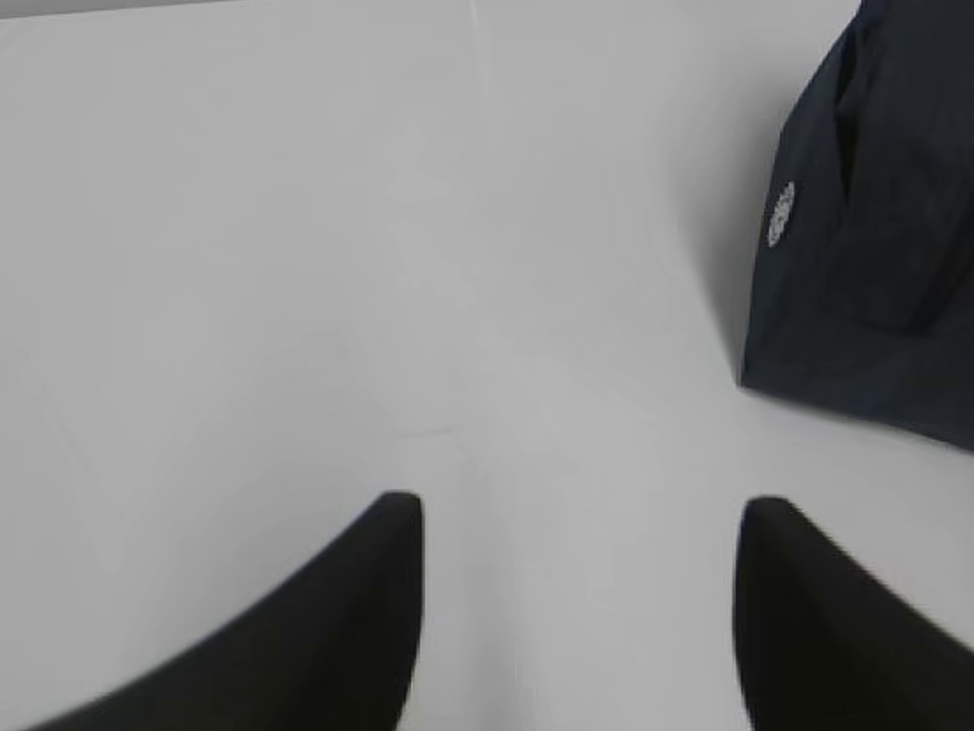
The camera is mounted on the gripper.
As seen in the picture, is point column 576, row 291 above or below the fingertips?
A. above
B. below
A.
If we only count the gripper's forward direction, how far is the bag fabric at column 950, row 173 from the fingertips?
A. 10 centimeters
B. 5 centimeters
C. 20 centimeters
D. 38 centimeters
C.
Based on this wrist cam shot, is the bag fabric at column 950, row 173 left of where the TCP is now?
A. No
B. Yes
A.
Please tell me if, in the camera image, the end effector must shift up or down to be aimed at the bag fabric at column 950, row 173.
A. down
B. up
B.
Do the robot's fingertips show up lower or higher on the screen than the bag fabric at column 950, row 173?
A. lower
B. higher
A.
